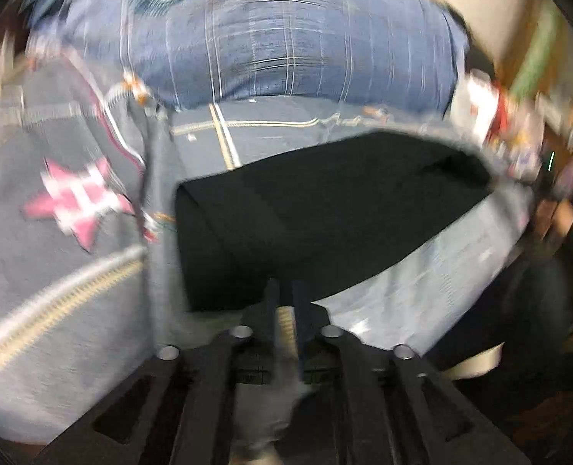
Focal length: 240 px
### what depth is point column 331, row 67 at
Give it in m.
Looks like 0.427 meters.

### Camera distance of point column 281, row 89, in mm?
Approximately 430 millimeters.

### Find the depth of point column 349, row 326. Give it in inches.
Maybe 7.2 inches.

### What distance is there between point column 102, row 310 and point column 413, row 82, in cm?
Around 81.7 centimeters.

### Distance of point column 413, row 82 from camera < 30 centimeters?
no

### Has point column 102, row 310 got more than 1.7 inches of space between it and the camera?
yes

